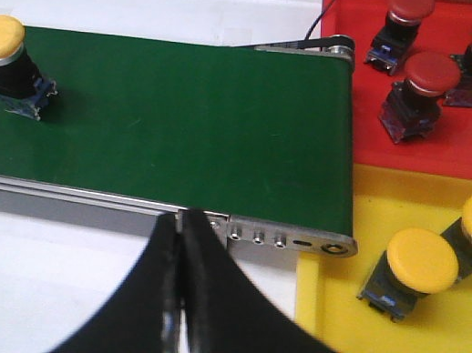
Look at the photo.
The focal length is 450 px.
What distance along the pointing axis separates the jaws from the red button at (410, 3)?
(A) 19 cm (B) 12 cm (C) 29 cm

C

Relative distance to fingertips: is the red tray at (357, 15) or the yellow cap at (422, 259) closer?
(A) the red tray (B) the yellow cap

B

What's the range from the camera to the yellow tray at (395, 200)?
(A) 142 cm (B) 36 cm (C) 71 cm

B

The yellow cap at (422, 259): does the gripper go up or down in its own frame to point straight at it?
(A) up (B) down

B

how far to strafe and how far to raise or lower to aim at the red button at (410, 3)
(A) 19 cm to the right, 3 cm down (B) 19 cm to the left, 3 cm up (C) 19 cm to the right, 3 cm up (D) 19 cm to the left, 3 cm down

C

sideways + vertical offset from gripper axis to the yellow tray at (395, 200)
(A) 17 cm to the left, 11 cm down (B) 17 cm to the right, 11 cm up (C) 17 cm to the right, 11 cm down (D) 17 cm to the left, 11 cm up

C

